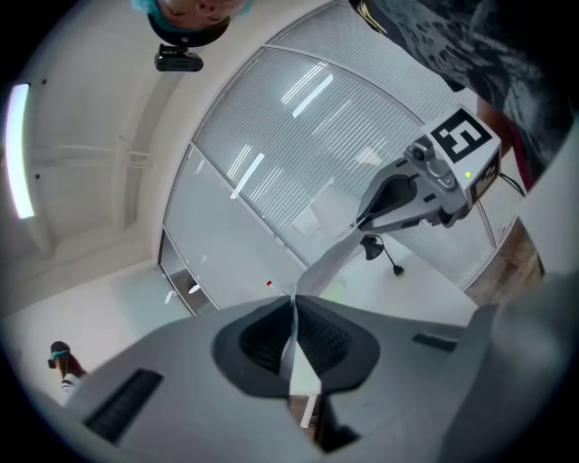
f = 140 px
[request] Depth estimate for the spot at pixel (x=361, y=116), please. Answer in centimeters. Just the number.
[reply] 53.9
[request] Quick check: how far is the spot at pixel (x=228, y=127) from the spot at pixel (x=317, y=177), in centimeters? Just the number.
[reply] 74.7
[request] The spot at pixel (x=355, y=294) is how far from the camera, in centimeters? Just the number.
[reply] 41.6
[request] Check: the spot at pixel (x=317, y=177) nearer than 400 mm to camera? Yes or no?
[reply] No.
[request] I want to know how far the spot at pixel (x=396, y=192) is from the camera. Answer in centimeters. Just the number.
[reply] 15.8
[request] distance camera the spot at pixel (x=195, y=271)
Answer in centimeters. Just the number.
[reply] 119.3
